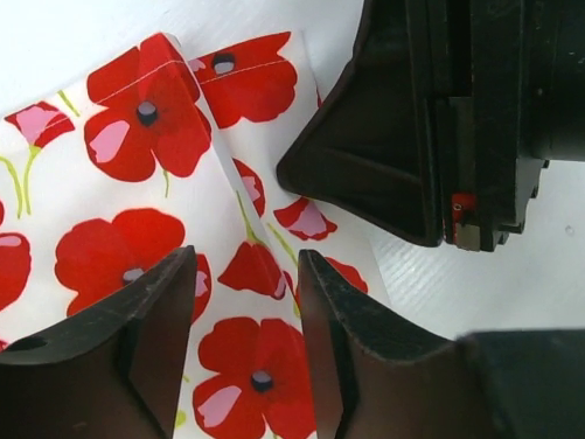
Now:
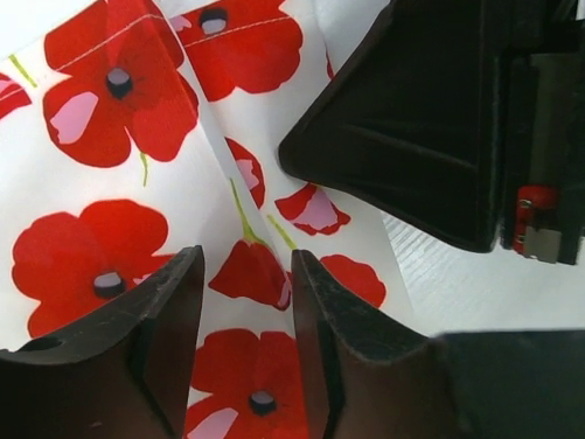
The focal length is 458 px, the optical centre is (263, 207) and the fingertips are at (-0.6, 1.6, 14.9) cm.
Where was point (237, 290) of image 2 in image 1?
[241, 283]
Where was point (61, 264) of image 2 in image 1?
[96, 261]
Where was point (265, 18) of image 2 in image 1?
[266, 61]
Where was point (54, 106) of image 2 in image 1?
[93, 132]
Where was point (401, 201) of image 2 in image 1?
[372, 209]
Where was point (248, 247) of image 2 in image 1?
[251, 247]
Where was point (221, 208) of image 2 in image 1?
[228, 215]
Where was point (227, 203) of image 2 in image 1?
[233, 212]
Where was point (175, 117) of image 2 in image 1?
[192, 141]
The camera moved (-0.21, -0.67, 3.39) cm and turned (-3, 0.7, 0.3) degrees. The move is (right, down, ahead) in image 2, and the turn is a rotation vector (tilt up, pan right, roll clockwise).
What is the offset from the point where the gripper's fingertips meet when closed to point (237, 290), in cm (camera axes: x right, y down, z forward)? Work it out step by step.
In image 1: (241, 283)
Lens distortion: small
Corrected for the turn = (241, 283) rotated by (3, -0.7, -0.3) degrees = (236, 259)
Parallax in y = 259 - 290 = -31 px
Pixels from centre = 259 - 207 = 52 px
Depth = (focal length * move down - pixels from centre * move ahead) / parallax = (458 * (-0.67) - 52 * 3.39) / (-31) = (-306.86 - 176.28) / (-31) = -483.14 / (-31) = 15.6 cm
Right of the camera = (x - centre x) * depth / focal length = (237 - 263) * 15.6 / 458 = -0.9 cm
Down from the camera = (y - centre y) * depth / focal length = (290 - 207) * 15.6 / 458 = 2.8 cm
Offset = (right, down, depth) - fingertips = (-0.9, 2.8, 15.6) - (-0.6, 1.6, 14.9) = (-0.3, 1.2, 0.7) cm
If I closed now, would that point be between the fingertips? maybe
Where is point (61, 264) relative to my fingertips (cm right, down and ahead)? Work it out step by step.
In image 1: (96, 261)
Lens distortion: small
Corrected for the turn = (96, 261) rotated by (3, -0.7, -0.3) degrees = (91, 238)
Parallax in x = 91 - 61 = 30 px
Pixels from centre = 91 - 263 = -172 px
Depth = (focal length * move right - pixels from centre * move ahead) / parallax = (458 * (-0.21) - (-172) * 3.39) / 30 = (-96.18 - (-583.08)) / 30 = 486.9 / 30 = 16.2 cm
Right of the camera = (x - centre x) * depth / focal length = (61 - 263) * 16.2 / 458 = -7.1 cm
Down from the camera = (y - centre y) * depth / focal length = (264 - 207) * 16.2 / 458 = 2.0 cm
Offset = (right, down, depth) - fingertips = (-7.1, 2.0, 16.2) - (-0.6, 1.6, 14.9) = (-6.5, 0.4, 1.3) cm
If I closed now, would that point be between the fingertips? no
